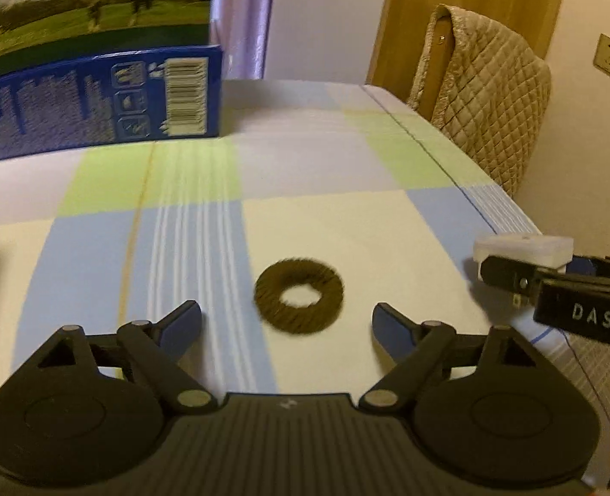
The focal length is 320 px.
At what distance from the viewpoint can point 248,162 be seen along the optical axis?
0.872 feet

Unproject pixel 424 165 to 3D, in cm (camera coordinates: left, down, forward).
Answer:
(-13.0, -8.7, 32.1)

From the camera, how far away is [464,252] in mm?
234

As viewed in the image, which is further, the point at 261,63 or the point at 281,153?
the point at 261,63

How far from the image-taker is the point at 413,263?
0.215 m

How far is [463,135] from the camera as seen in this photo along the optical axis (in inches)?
20.63

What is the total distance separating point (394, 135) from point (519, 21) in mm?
518

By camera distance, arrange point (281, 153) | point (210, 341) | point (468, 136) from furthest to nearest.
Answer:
point (468, 136) > point (281, 153) > point (210, 341)

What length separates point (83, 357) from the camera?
68mm

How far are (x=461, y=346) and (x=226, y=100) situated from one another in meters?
0.367

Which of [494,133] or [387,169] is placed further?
[494,133]

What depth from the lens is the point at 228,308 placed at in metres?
0.168

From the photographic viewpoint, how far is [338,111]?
383 mm

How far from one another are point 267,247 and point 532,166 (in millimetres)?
811

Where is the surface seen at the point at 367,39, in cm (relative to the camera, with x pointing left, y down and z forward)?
(-11.6, -36.5, 47.0)

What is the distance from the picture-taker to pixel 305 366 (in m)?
0.153

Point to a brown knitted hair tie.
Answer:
(299, 296)

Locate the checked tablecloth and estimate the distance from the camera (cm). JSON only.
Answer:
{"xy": [340, 223], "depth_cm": 23.1}

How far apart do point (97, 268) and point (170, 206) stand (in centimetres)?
7.1
